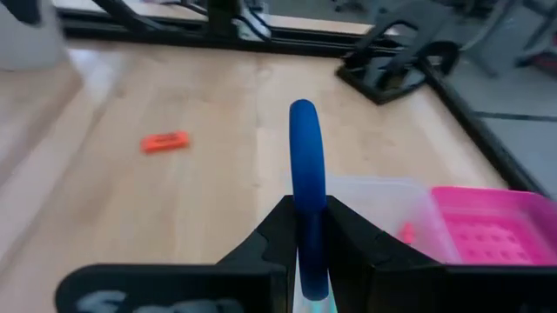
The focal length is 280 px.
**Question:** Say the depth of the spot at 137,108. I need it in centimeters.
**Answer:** Looks like 35.9 centimeters.

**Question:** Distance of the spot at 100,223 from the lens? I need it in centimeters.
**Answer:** The spot at 100,223 sits about 24.4 centimeters away.

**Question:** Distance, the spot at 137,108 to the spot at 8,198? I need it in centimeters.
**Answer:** Estimated: 16.0 centimeters.

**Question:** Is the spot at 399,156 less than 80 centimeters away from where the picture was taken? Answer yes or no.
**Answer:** yes

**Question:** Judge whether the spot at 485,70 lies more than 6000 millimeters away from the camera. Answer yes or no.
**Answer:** no

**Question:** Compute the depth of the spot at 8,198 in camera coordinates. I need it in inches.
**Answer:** Maybe 9.9 inches.

